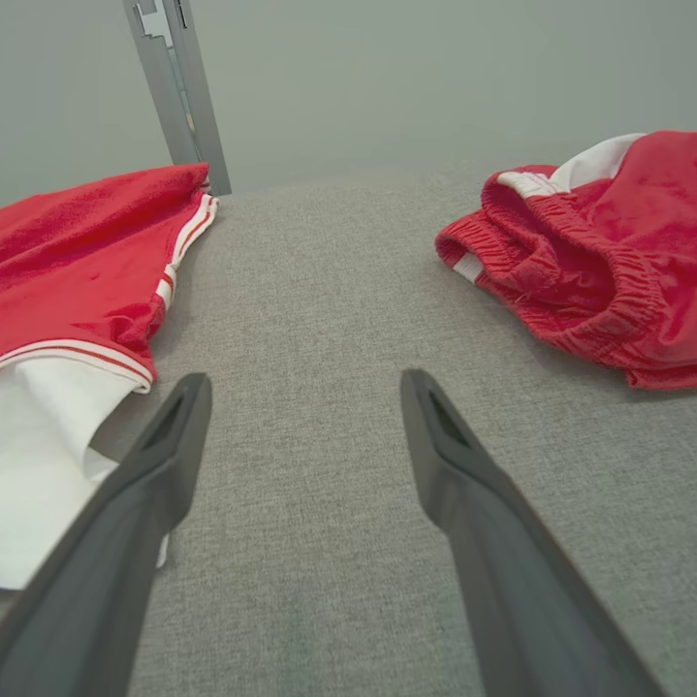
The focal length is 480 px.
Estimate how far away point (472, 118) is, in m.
0.69
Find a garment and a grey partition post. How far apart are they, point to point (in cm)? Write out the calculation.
Garment: at (686, 255), depth ≈ 21.2 cm
Grey partition post: at (177, 37), depth ≈ 60.8 cm
Offset across the image ≈ 47.8 cm
Depth offset = 60.8 − 21.2 = 39.6 cm
Distance = √(offset across the image² + depth offset²) = √(47.8² + 39.6²) = 62.1 cm
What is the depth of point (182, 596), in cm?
16.4
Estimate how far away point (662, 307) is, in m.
0.18
